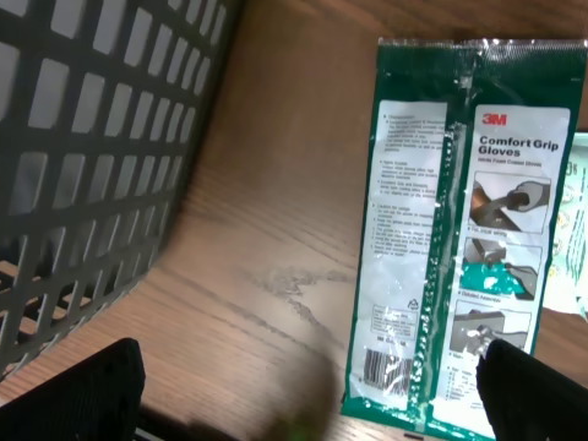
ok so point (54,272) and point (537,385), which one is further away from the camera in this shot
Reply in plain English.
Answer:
Between point (54,272) and point (537,385), the greater distance from the camera belongs to point (54,272).
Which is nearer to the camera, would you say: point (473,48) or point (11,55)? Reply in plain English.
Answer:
Weighing point (473,48) against point (11,55) for camera distance, the nearer is point (11,55).
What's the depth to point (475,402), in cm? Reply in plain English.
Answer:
The depth at point (475,402) is 28.2 cm.
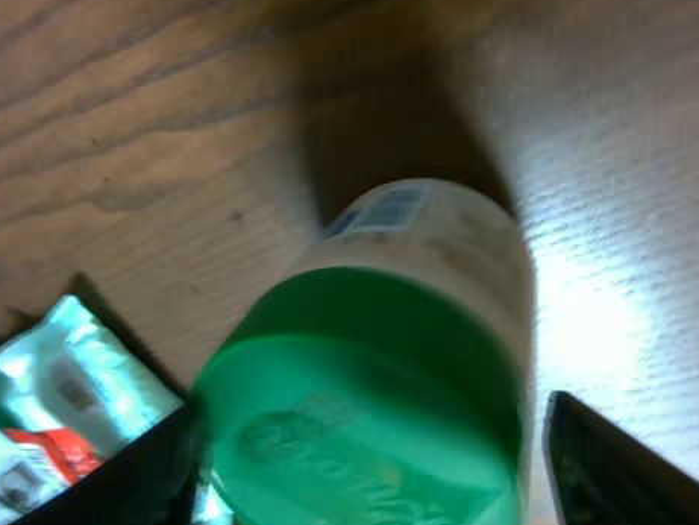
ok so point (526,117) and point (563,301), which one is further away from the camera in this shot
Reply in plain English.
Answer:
Between point (526,117) and point (563,301), the greater distance from the camera belongs to point (563,301).
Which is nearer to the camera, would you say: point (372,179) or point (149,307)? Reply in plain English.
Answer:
Weighing point (372,179) against point (149,307) for camera distance, the nearer is point (372,179).
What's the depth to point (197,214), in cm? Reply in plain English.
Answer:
The depth at point (197,214) is 17.3 cm.
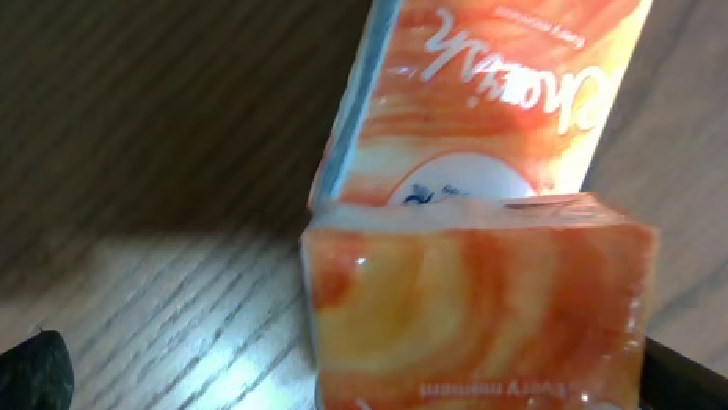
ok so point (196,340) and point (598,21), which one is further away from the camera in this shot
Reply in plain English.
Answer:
Between point (196,340) and point (598,21), the greater distance from the camera belongs to point (196,340).
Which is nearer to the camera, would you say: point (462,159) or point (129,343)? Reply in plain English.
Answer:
Weighing point (462,159) against point (129,343) for camera distance, the nearer is point (462,159).
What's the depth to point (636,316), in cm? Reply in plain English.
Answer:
The depth at point (636,316) is 7.8 cm.
